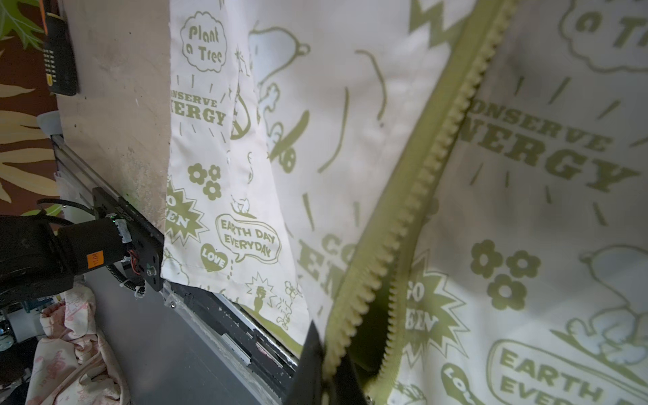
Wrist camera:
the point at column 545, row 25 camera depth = 8.8 centimeters
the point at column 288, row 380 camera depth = 22.4 centimeters
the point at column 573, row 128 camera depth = 9.0 centimeters
